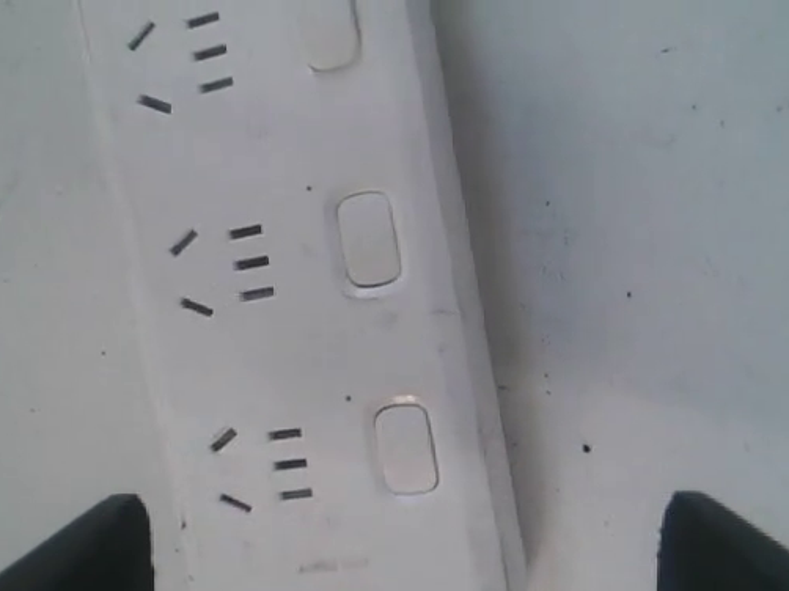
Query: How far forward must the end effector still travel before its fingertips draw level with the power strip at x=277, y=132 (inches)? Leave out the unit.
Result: 2.2
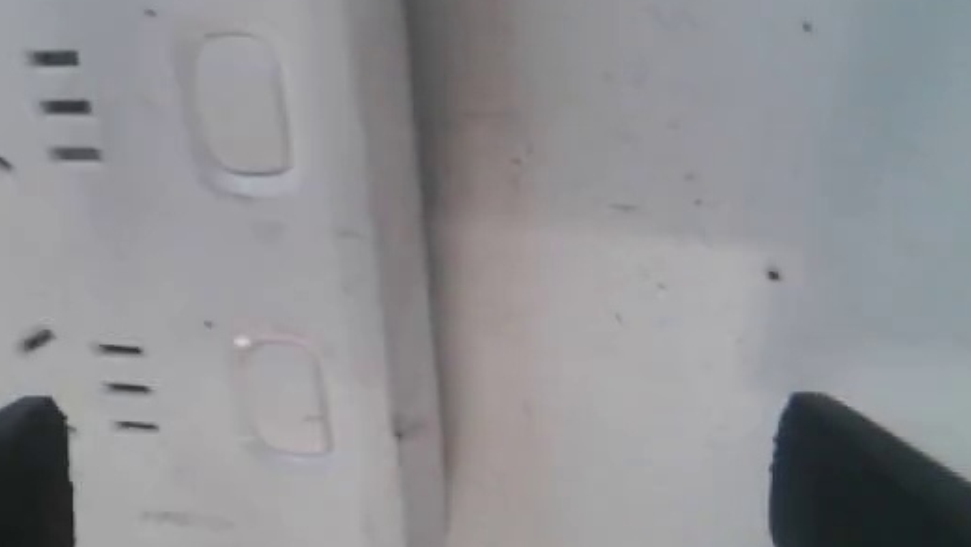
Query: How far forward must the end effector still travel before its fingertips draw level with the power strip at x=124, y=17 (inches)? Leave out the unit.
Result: 0.7
